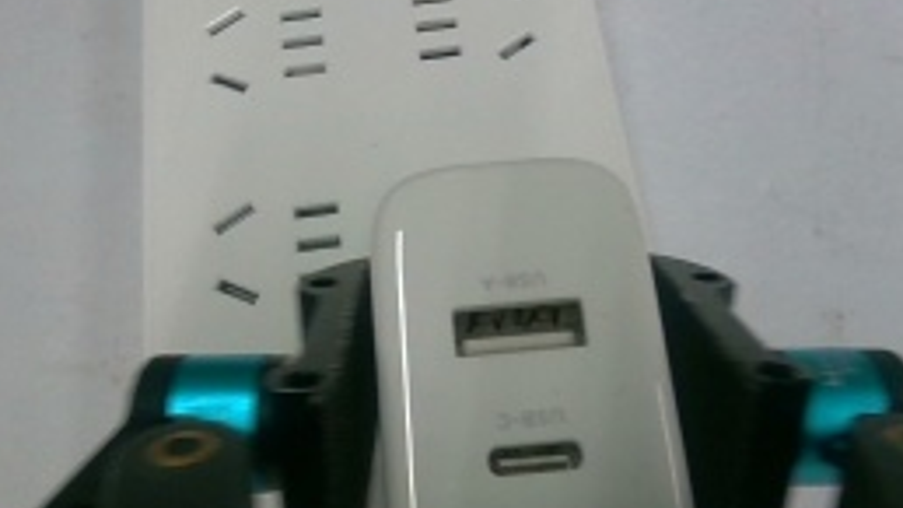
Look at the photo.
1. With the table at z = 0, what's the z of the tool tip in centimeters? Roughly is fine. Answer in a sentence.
The tips are 4cm up.
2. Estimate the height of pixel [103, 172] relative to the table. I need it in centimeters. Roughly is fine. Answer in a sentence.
Its height is 0cm.
